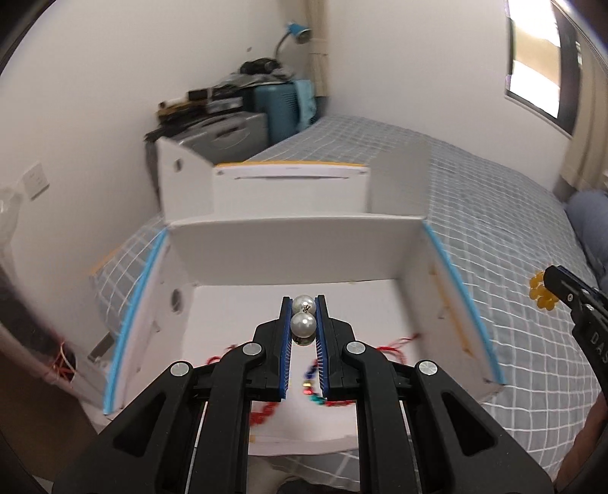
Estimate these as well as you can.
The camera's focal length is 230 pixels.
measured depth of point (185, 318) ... 0.292 metres
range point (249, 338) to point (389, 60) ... 1.332 metres
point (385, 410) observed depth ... 0.049 metres
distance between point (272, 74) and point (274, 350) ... 1.161 metres
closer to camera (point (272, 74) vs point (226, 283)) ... point (226, 283)
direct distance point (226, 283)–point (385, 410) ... 0.322 metres
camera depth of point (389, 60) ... 0.845 metres
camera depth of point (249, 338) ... 0.285 metres
